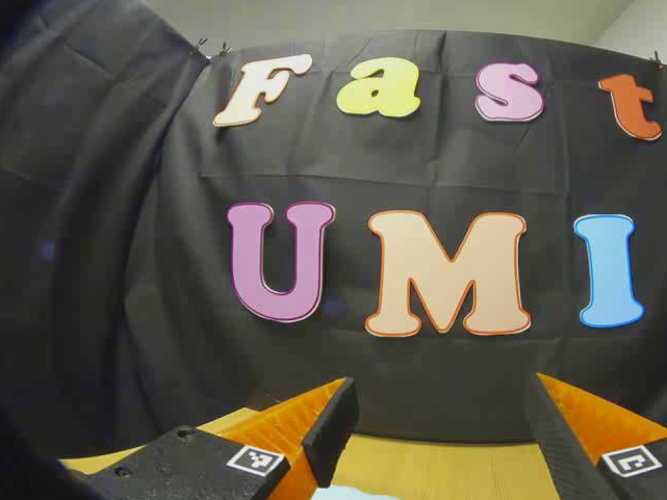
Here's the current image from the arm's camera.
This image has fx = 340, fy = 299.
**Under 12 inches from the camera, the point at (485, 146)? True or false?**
False.

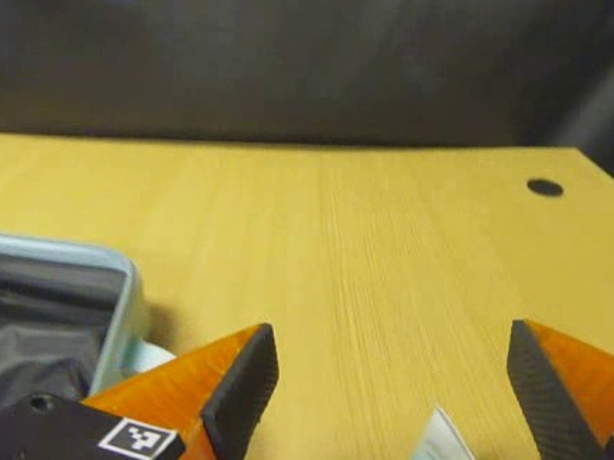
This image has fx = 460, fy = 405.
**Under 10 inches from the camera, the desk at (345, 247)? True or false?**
False.

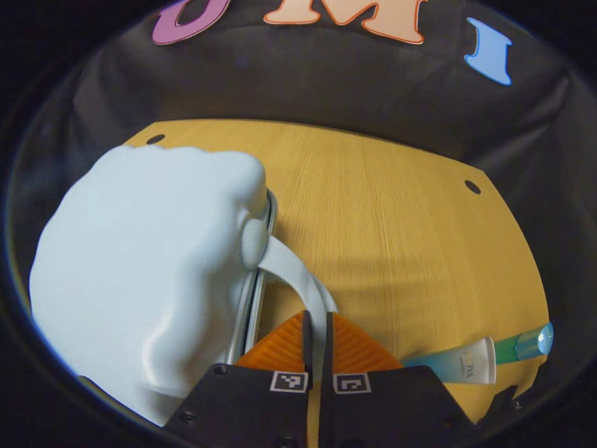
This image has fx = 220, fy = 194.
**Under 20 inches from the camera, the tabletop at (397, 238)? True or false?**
True.

